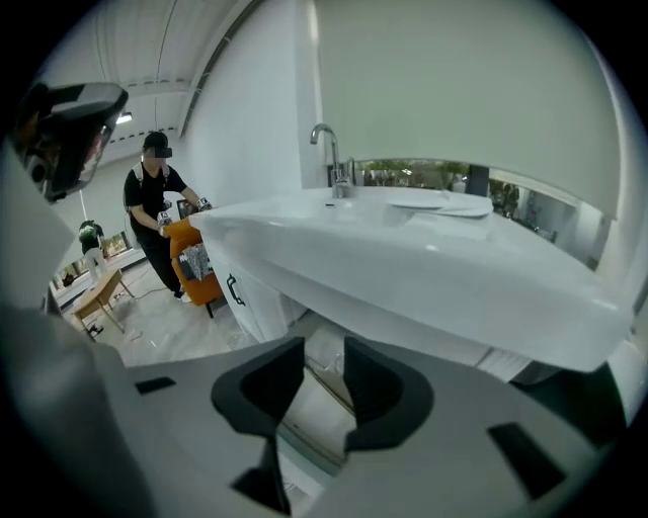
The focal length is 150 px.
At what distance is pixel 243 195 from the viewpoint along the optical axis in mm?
1126

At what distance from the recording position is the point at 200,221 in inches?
14.24

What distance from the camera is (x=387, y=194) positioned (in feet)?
1.511

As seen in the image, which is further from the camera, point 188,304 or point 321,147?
point 188,304

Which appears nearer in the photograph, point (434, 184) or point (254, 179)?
point (434, 184)

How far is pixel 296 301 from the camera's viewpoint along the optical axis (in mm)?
292

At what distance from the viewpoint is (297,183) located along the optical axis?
734 mm

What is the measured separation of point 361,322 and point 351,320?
0.045 ft

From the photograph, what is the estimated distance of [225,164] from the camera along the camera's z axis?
3.801ft

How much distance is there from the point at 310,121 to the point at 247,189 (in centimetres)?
70.6

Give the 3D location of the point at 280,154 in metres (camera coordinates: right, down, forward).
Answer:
(-0.249, -0.583, 0.715)

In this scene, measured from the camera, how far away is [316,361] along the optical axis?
26.5cm

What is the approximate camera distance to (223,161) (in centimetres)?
116.6

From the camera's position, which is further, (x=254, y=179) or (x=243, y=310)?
(x=254, y=179)

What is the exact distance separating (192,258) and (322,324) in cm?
94.3

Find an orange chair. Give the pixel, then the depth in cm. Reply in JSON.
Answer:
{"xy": [196, 291], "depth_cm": 84.7}

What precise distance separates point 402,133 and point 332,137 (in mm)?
321

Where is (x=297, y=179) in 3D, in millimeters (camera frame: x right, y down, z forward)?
(-152, -419, 721)

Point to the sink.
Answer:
(406, 253)
